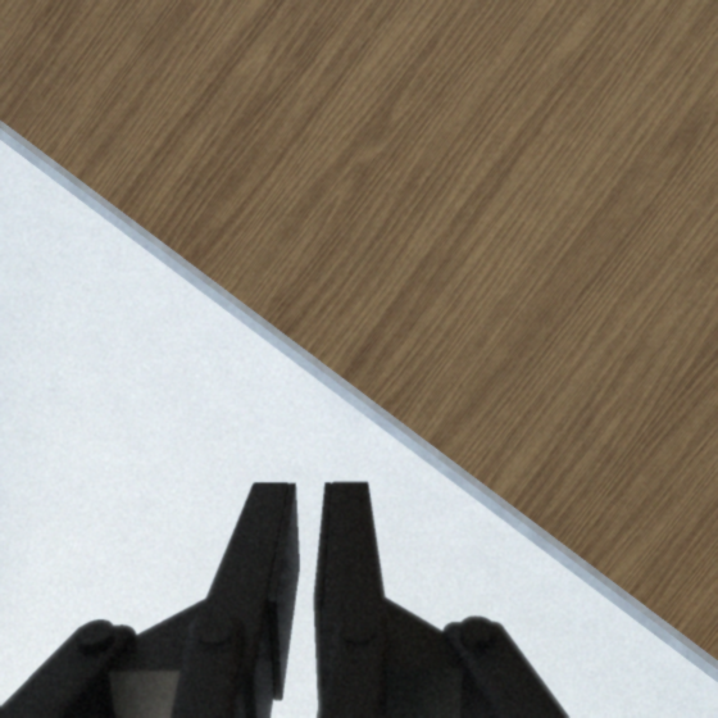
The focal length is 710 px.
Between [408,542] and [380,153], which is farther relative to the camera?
[380,153]

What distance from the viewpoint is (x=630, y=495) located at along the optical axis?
101.3 centimetres

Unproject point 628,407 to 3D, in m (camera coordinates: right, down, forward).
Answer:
(0.389, 0.069, 1.017)

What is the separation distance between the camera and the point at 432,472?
6.08 inches

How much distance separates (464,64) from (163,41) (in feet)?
1.524

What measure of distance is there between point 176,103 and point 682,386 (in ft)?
2.838

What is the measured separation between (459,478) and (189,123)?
3.434 ft

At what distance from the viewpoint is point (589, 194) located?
103.1cm

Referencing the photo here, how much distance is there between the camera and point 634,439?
3.331ft

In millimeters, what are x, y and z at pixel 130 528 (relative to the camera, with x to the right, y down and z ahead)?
(-52, 38, 160)

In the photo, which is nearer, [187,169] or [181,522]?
[181,522]

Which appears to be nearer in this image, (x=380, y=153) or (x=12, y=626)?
(x=12, y=626)

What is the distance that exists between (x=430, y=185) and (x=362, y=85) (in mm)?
185

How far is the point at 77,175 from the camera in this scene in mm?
1098

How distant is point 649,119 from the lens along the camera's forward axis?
102.7 centimetres

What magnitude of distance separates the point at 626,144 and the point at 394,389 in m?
0.492

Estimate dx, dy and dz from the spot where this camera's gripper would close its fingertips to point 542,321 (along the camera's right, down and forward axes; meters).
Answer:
(0.277, -0.087, 0.898)

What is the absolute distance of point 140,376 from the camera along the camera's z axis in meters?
0.161

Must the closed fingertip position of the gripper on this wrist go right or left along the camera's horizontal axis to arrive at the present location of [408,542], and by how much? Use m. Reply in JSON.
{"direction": "right", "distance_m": 0.020}

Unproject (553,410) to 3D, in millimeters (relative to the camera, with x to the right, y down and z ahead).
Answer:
(282, 75, 1026)

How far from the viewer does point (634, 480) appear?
1.014 meters

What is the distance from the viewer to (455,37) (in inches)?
41.52

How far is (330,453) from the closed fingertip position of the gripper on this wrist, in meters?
0.026

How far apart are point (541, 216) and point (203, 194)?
0.510 meters

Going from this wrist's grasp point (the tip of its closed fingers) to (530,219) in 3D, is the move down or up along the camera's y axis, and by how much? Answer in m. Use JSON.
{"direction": "up", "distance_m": 0.236}
